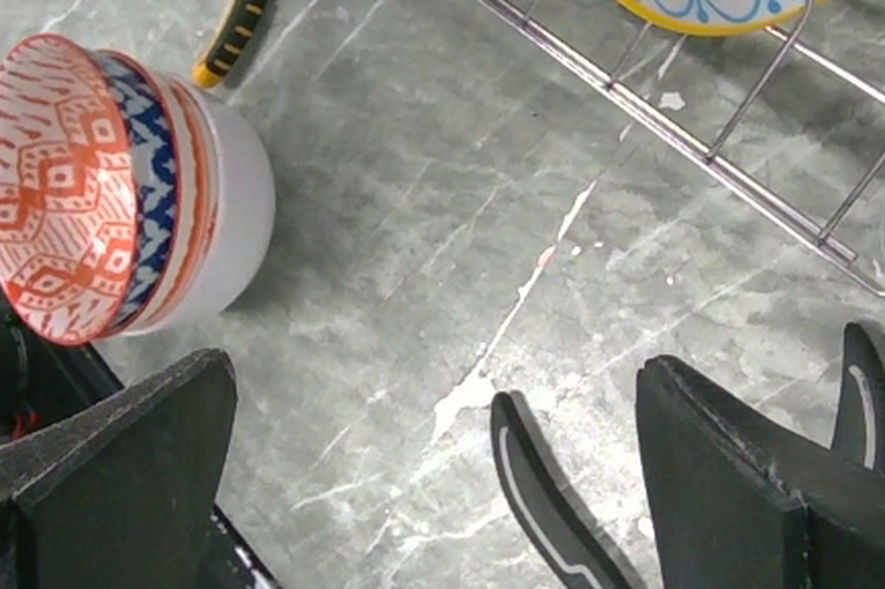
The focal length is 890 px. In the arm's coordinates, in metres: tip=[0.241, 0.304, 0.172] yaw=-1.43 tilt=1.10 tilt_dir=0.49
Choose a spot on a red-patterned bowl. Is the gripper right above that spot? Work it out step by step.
Red-patterned bowl: at (54, 182)
Going straight down, the gripper lands at: (738, 371)
Offset right in the picture ≈ -0.273 m
Offset up in the picture ≈ 0.083 m
Picture right, in the arm's axes = (cos(yaw), sin(yaw)) = (cos(-1.43), sin(-1.43)) = (0.140, -0.990)
Picture up, in the arm's axes = (-sin(yaw), cos(yaw)) = (0.990, 0.140)
Move = offset right × picture right + offset up × picture up = -0.273 × (0.140, -0.990) + 0.083 × (0.990, 0.140) = (0.044, 0.282) m
Target = tip + move = (0.241, 0.304) + (0.044, 0.282) = (0.285, 0.586) m
Distance to move = √(0.044² + 0.282²) = 0.285 m
Lined up (within 0.02 m)? 0.285 ≥ 0.02, so no
